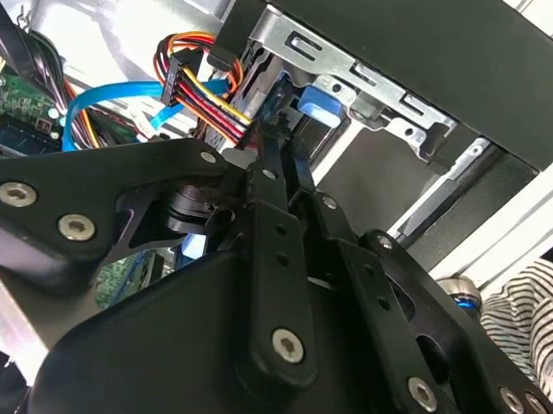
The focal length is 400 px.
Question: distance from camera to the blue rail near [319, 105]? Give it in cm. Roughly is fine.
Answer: 15 cm

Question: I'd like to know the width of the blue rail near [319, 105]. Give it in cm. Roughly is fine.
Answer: 1 cm

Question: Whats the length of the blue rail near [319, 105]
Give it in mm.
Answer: 17 mm

